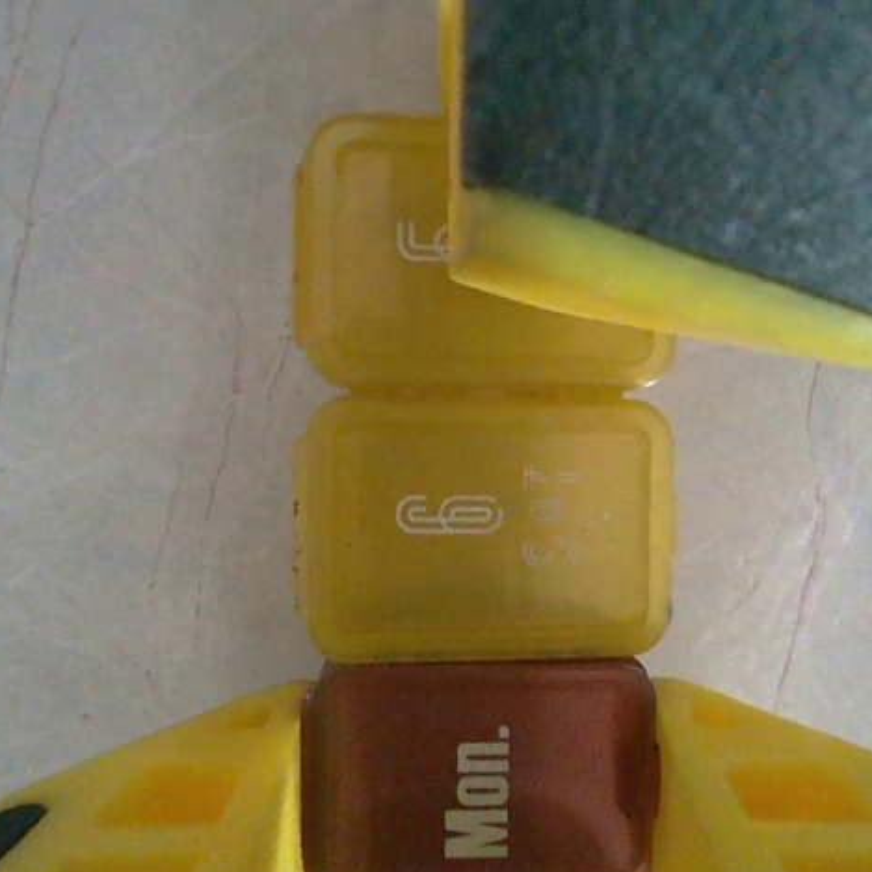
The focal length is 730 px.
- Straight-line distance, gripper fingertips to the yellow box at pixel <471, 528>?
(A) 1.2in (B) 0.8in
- A
